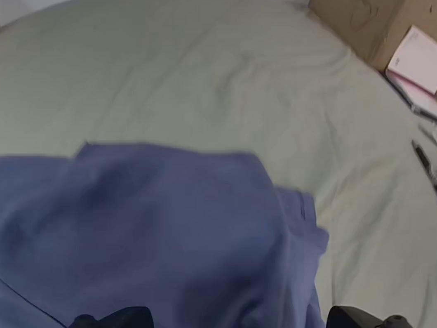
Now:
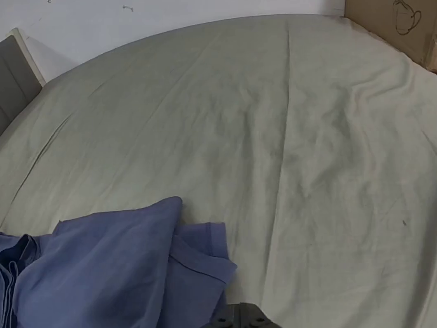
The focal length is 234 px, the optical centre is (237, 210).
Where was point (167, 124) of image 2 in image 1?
[62, 74]
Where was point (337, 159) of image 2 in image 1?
[198, 119]
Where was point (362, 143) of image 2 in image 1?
[236, 108]
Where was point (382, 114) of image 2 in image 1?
[281, 86]
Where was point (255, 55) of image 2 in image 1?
[182, 20]
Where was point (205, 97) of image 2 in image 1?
[108, 52]
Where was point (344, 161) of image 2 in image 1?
[204, 122]
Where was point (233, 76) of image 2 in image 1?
[146, 35]
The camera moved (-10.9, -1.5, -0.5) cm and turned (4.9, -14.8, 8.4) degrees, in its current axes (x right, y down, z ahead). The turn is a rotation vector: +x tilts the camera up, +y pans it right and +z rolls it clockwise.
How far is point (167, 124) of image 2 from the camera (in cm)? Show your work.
Match in image 1: (62, 74)
Lens distortion: too large to triangulate
Depth by eye ≈ 33.3 cm
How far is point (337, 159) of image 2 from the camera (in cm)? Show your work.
Match in image 1: (198, 119)
Lens distortion: too large to triangulate
Depth by eye ≈ 25.3 cm
